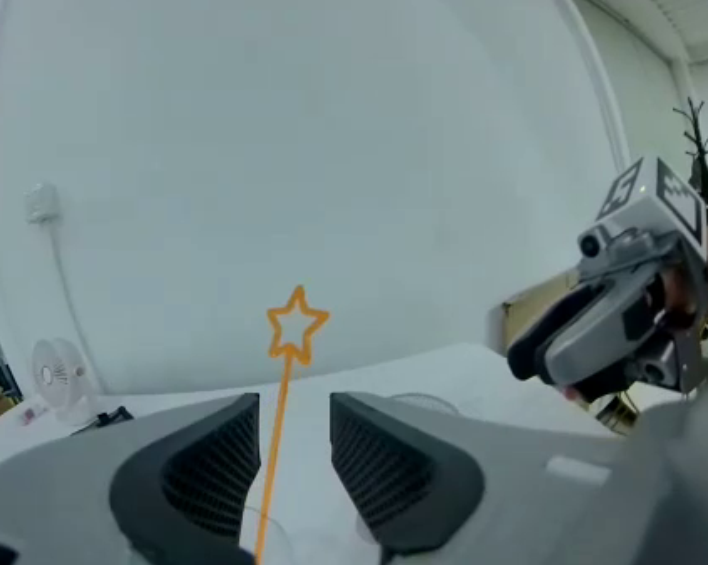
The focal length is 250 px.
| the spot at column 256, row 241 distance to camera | 48.7cm. |
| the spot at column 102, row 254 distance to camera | 39.3cm. |
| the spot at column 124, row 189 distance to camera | 38.4cm. |
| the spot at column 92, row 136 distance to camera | 33.0cm. |
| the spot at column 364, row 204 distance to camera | 53.5cm. |
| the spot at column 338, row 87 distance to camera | 47.1cm. |
